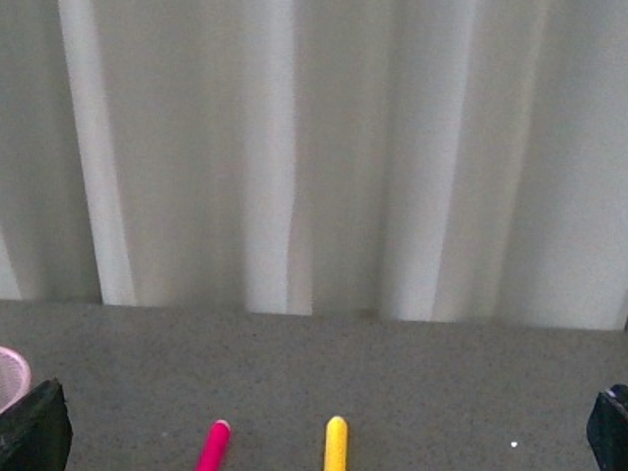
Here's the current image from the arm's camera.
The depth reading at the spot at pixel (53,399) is 91 mm.
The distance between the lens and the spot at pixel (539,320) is 680 mm.
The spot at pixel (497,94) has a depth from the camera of 567 mm.
